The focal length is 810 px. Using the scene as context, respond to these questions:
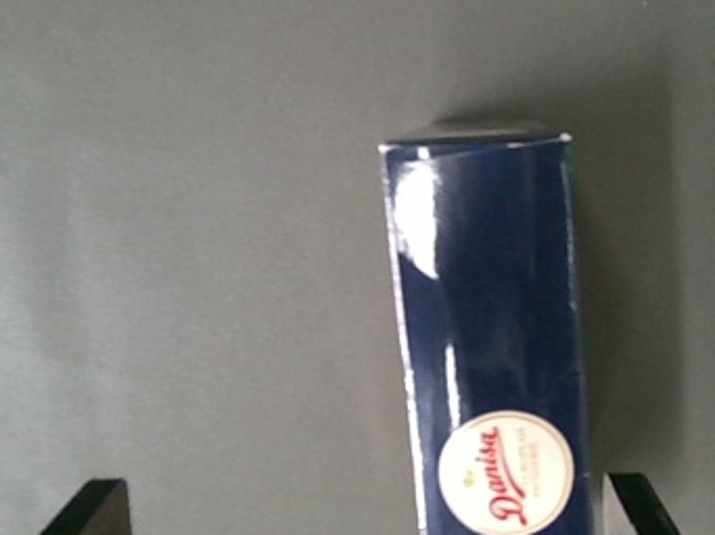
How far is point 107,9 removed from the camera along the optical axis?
0.305 m

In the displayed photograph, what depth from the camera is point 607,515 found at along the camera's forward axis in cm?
14.1

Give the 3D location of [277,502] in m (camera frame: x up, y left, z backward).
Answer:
(-0.095, 0.032, -0.338)

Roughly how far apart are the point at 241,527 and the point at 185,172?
5.78 inches

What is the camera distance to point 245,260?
318mm

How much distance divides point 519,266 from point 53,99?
0.712 ft

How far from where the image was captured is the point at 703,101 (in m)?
0.278

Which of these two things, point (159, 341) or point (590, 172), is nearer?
point (590, 172)

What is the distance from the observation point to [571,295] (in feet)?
0.592

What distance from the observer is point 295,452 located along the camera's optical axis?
33.2cm

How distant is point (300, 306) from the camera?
1.046ft

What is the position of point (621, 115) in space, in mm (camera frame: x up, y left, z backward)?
(55, -96, -284)

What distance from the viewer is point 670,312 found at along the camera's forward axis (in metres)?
0.297

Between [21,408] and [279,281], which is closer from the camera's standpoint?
[279,281]

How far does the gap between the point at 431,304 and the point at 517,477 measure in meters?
0.045

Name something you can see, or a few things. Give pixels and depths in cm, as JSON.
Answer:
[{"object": "box", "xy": [498, 396], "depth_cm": 18.2}]

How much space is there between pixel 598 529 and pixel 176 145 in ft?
0.681

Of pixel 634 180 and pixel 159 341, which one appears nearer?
pixel 634 180
